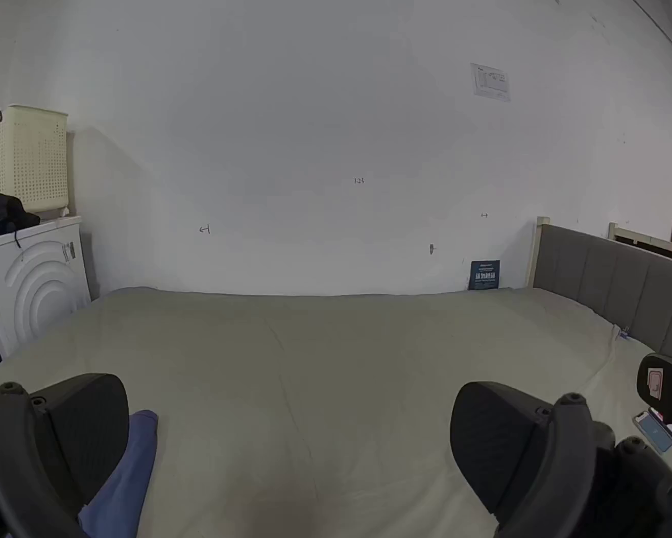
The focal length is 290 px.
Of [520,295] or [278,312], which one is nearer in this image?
[278,312]

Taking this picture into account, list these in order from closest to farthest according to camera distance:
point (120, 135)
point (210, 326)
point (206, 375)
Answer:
point (206, 375) < point (210, 326) < point (120, 135)

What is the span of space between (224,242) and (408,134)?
907mm

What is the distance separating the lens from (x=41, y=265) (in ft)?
2.275

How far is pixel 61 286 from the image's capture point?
81.1cm

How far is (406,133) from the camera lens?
1111 millimetres

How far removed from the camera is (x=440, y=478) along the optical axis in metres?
0.388

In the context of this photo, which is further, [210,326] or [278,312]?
[278,312]

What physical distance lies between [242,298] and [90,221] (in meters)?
0.874

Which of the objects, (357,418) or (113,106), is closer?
(357,418)

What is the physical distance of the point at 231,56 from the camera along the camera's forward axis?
3.051 ft

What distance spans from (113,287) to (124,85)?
0.996 meters

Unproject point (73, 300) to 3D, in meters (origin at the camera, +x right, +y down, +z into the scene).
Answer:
(-1.109, 0.163, 0.888)

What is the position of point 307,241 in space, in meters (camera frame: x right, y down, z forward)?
(-0.118, -0.112, 1.189)

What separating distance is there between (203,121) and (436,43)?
110.4 cm

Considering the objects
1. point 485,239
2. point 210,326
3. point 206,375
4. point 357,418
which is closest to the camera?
point 357,418

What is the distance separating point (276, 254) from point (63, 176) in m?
1.086

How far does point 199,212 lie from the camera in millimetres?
1105

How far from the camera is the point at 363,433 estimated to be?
1.623ft

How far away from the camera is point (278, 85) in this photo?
995 mm

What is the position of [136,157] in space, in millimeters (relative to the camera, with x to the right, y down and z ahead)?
(-868, -485, 999)

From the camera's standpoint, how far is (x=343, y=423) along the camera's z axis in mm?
516

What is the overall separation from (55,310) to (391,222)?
145.3 cm
